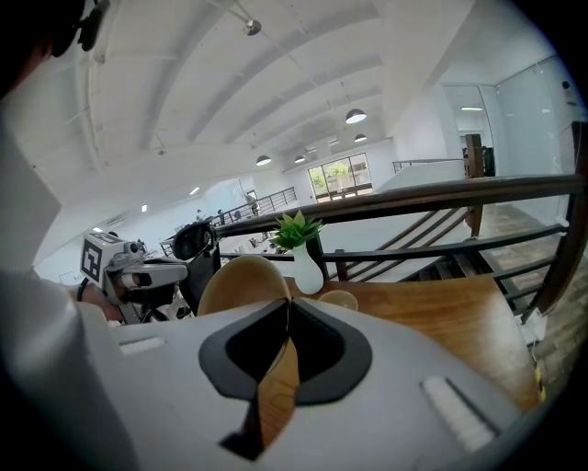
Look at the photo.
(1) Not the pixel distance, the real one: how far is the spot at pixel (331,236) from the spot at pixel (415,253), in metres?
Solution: 1.879
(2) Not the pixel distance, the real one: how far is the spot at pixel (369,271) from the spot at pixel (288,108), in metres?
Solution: 5.081
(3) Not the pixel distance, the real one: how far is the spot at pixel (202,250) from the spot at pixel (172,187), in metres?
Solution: 4.818
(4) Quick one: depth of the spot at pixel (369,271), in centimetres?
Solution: 209.5
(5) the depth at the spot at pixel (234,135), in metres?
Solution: 4.432
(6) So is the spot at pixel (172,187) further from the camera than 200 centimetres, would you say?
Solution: Yes
